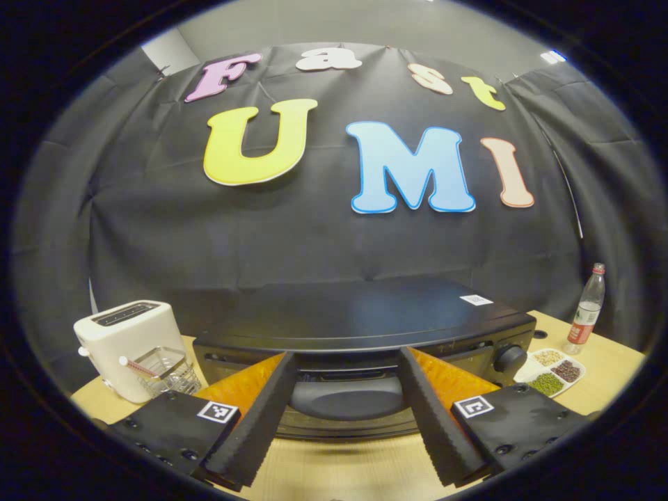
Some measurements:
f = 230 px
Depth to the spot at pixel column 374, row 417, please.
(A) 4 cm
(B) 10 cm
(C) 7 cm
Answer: B
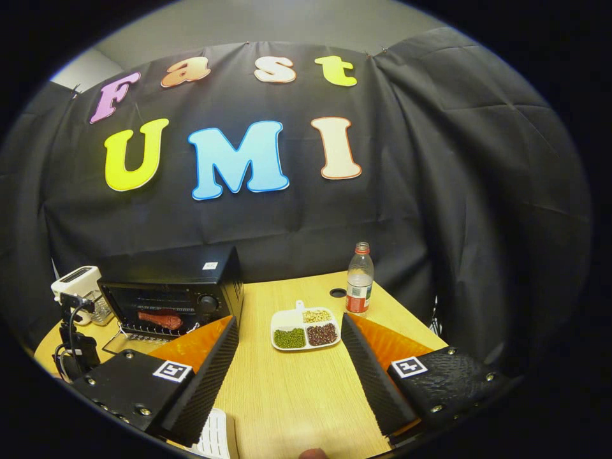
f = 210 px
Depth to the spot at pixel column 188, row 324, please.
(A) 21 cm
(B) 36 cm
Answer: B
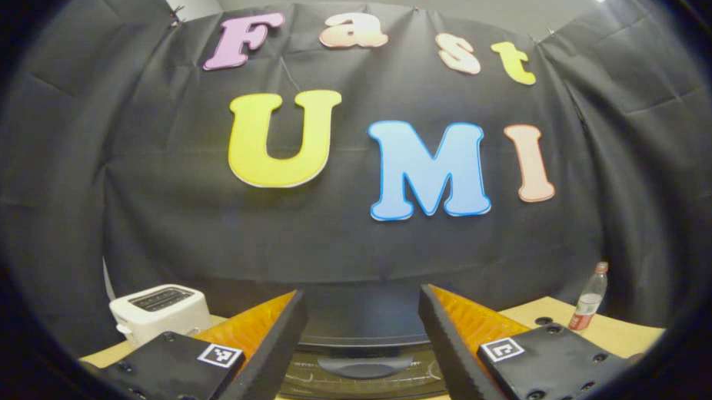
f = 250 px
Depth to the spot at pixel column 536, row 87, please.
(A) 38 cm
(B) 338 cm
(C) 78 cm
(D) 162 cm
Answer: C
